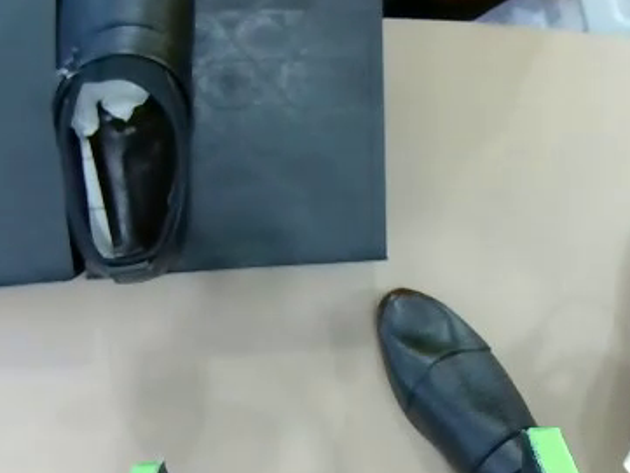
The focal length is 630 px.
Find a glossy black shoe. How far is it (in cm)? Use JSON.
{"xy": [452, 390], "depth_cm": 46.9}
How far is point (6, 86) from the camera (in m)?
0.38
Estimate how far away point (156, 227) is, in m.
0.37
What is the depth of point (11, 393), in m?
0.46
